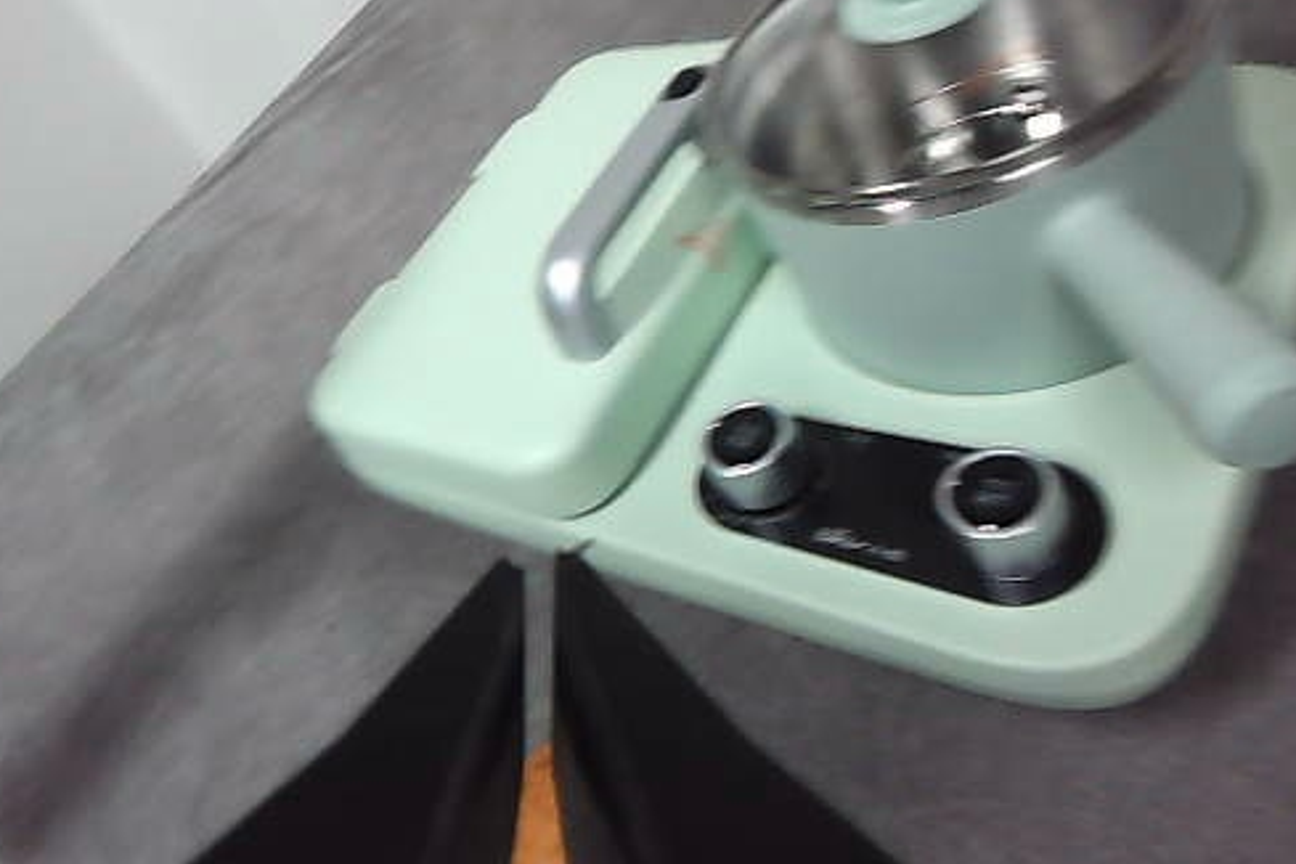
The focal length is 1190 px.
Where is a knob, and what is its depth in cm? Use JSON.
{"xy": [756, 454], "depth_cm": 38.9}
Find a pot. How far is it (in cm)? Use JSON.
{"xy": [973, 128], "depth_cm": 35.8}
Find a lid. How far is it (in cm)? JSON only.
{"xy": [997, 30], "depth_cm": 36.0}
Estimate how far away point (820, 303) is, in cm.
40.5
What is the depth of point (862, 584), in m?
0.359
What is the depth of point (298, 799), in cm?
7.9
